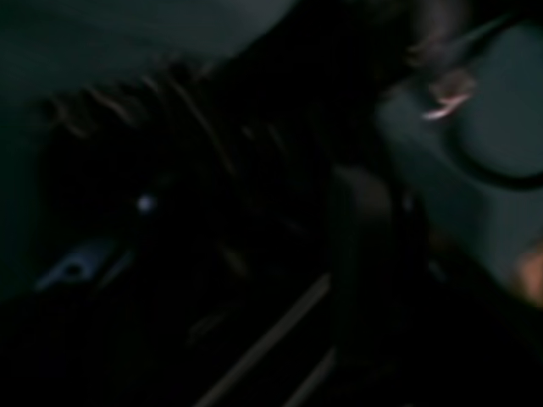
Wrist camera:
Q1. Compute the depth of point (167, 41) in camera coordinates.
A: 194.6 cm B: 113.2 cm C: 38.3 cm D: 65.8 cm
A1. C

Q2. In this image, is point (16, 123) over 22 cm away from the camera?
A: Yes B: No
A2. A

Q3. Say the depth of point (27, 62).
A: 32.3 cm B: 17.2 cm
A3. A

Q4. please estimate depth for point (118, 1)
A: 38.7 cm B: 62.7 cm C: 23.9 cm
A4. A

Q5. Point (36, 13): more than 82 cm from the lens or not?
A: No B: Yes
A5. A

